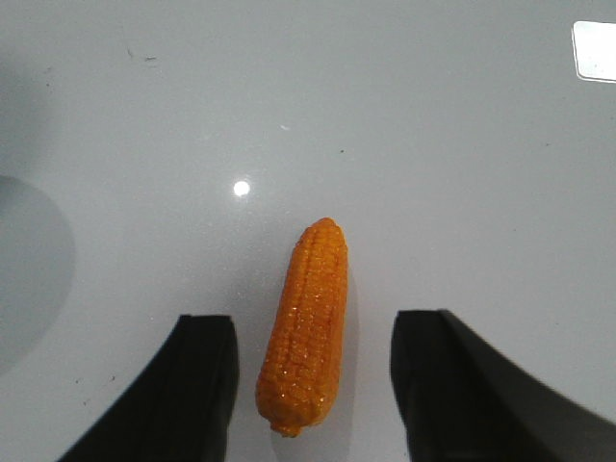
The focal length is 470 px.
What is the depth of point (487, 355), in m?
0.09
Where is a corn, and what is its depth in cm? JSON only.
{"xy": [300, 371], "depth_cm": 25.2}
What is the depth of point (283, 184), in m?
0.37
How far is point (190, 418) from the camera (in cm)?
7.9
